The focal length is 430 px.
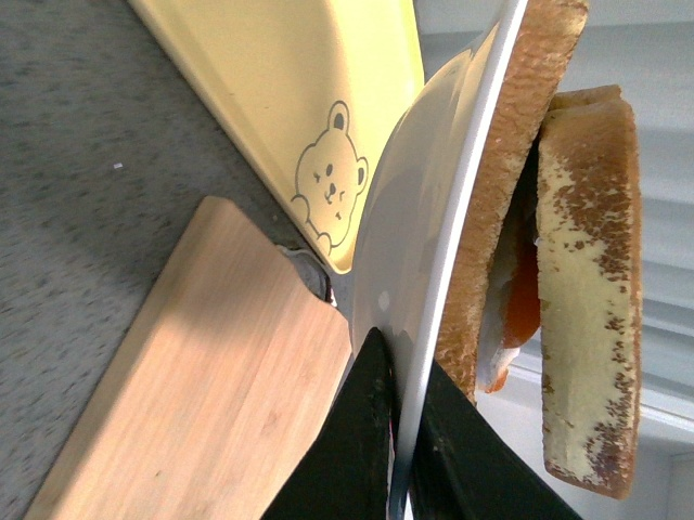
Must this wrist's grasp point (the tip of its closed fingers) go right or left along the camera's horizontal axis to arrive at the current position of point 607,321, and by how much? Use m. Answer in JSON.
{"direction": "right", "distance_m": 0.051}

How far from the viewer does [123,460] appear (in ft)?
0.580

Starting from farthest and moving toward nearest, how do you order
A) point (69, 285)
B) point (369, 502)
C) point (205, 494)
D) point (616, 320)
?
point (205, 494), point (69, 285), point (616, 320), point (369, 502)

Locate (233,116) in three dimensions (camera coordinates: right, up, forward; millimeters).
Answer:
(-55, 74, 212)

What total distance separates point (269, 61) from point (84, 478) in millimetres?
210

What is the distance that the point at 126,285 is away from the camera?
178 mm

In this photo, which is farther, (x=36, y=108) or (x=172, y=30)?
(x=172, y=30)

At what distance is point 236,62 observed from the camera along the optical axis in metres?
0.208

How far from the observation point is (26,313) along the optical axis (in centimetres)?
14.5

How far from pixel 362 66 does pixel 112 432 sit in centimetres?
28.9

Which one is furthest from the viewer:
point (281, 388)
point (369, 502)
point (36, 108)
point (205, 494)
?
point (281, 388)

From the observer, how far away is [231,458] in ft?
0.830

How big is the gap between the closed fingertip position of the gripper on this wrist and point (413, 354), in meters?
0.028

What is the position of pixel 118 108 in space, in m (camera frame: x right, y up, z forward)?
(-0.086, 0.059, 0.162)

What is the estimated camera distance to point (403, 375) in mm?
77

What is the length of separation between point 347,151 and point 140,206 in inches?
7.43

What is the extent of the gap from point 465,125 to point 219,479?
24.5cm

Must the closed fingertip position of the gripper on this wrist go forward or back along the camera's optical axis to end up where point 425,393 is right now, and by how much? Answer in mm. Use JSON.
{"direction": "back", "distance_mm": 25}

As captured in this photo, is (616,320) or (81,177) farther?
(81,177)

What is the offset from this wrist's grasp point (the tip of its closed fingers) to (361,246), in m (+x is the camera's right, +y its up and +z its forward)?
(-0.005, 0.027, 0.015)

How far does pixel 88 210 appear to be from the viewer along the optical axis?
158 millimetres

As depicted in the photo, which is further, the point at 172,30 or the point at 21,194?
the point at 172,30

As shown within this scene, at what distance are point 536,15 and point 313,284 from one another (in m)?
0.259

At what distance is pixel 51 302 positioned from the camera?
0.499 feet

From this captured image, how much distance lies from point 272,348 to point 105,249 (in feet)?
0.422

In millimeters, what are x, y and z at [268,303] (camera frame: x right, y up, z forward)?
(-46, -22, 256)

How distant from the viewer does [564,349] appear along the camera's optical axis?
0.103 metres
